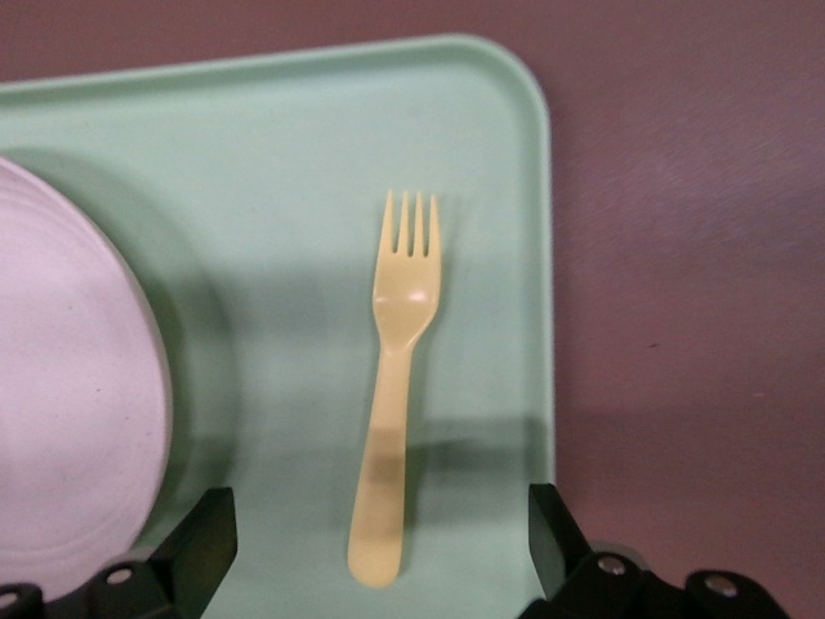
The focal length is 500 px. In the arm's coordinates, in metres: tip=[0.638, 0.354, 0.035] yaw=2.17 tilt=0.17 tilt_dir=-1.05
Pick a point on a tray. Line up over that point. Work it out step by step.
Tray: pixel (236, 179)
Spot straight below the gripper: (399, 460)
Gap right in the image ≈ -0.064 m
Gap up in the image ≈ 0.108 m
Image right, in the arm's axes = (cos(yaw), sin(yaw)) = (cos(2.17), sin(2.17)) = (-0.564, 0.826)
Image up, in the arm's axes = (-sin(yaw), cos(yaw)) = (-0.826, -0.564)
Move = gap right × image right + gap up × image up = -0.064 × (-0.564, 0.826) + 0.108 × (-0.826, -0.564) = (-0.053, -0.114) m
New position = tip + move = (0.638, 0.354) + (-0.053, -0.114) = (0.585, 0.240) m
Length of the move = √((-0.053)² + (-0.114)²) = 0.126 m
Lined up already (within 0.02 m)? 0.126 ≥ 0.02, so no
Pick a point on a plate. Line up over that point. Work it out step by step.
Plate: pixel (84, 386)
Spot straight below the gripper: (399, 460)
Gap right in the image ≈ -0.139 m
Gap up in the image ≈ 0.023 m
Image right, in the arm's axes = (cos(yaw), sin(yaw)) = (cos(2.17), sin(2.17)) = (-0.564, 0.826)
Image up, in the arm's axes = (-sin(yaw), cos(yaw)) = (-0.826, -0.564)
Move = gap right × image right + gap up × image up = -0.139 × (-0.564, 0.826) + 0.023 × (-0.826, -0.564) = (0.059, -0.128) m
New position = tip + move = (0.638, 0.354) + (0.059, -0.128) = (0.697, 0.226) m
Length of the move = √(0.059² + (-0.128)²) = 0.141 m
Lined up already (within 0.02 m)? 0.141 ≥ 0.02, so no
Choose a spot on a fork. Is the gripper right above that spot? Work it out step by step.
Fork: pixel (407, 276)
Spot straight below the gripper: (399, 460)
Gap right in the image ≈ 0.004 m
Gap up in the image ≈ 0.070 m
Image right, in the arm's axes = (cos(yaw), sin(yaw)) = (cos(2.17), sin(2.17)) = (-0.564, 0.826)
Image up, in the arm's axes = (-sin(yaw), cos(yaw)) = (-0.826, -0.564)
Move = gap right × image right + gap up × image up = 0.004 × (-0.564, 0.826) + 0.070 × (-0.826, -0.564) = (-0.060, -0.036) m
New position = tip + move = (0.638, 0.354) + (-0.060, -0.036) = (0.578, 0.318) m
Length of the move = √((-0.060)² + (-0.036)²) = 0.070 m
Lined up (within 0.02 m)? 0.070 ≥ 0.02, so no
